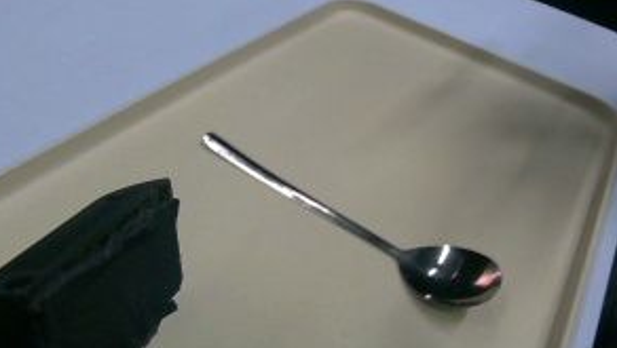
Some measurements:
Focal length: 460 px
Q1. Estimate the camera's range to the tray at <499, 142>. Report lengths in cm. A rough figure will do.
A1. Roughly 31 cm from the viewpoint.

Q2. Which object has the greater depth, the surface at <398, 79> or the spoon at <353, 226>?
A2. I'd go with the surface at <398, 79>.

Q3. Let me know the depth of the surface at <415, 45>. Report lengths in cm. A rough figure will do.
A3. Close to 40 cm.

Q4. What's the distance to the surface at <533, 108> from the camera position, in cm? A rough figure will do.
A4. 34 cm, roughly.

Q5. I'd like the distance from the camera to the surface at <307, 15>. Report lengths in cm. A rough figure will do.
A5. It's roughly 39 cm from the lens.

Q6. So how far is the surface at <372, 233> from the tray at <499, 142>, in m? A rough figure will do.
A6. roughly 0.13 m

